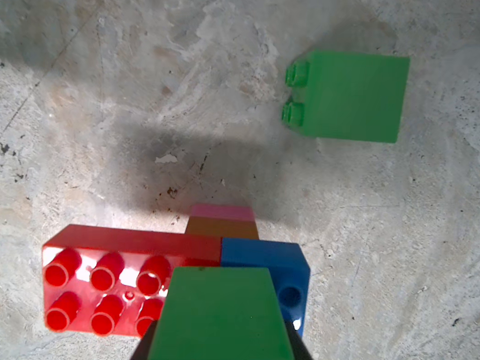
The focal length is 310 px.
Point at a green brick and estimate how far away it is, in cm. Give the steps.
Position in the image: (219, 356)
Opposite edges: (149, 353), (292, 353)
Size in pixels = 292 − 149 = 143 px
Real size ≈ 3.1 cm
Depth = focal length × real size / size in pixels = 310 × 3.1 / 143 = 6.7 cm
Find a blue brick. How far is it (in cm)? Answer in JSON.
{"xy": [243, 253], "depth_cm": 11.1}
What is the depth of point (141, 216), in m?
0.166
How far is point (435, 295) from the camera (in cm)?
17.0
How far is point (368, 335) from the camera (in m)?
0.175
